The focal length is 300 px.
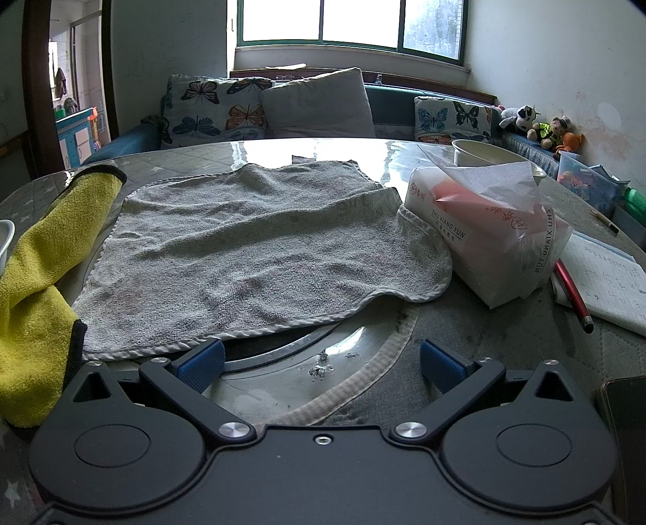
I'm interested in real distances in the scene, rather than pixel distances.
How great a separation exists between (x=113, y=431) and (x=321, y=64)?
8.457ft

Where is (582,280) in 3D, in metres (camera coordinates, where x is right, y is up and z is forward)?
(0.245, -0.012, 0.207)

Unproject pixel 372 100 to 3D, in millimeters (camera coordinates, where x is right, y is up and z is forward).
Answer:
(292, 982, 1559)

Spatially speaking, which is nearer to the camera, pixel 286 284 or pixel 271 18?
pixel 286 284

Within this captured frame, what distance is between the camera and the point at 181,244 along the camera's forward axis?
0.733 ft

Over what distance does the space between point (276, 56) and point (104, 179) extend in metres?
2.32

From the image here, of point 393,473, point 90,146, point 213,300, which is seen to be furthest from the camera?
point 90,146

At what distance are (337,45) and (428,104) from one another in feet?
3.37

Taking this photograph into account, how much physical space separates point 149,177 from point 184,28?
1665 mm

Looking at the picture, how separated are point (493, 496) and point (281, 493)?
1.37 inches

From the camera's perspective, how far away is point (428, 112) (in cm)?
156.9

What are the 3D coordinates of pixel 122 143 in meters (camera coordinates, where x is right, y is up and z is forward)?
(-0.916, 0.570, 1.067)

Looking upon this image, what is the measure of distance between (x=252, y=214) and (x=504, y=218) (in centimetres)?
21.0

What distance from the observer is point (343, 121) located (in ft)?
4.88

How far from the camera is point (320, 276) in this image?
0.672 ft

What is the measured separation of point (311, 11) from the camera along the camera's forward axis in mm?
1792

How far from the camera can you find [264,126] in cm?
148.2

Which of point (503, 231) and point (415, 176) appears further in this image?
point (415, 176)

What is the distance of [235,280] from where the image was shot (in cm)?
19.9

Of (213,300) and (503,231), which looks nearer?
(503,231)

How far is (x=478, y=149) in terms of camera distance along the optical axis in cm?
32.3

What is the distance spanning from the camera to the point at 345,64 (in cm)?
204.2

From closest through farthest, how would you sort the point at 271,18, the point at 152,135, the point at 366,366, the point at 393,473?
the point at 393,473 < the point at 366,366 < the point at 152,135 < the point at 271,18
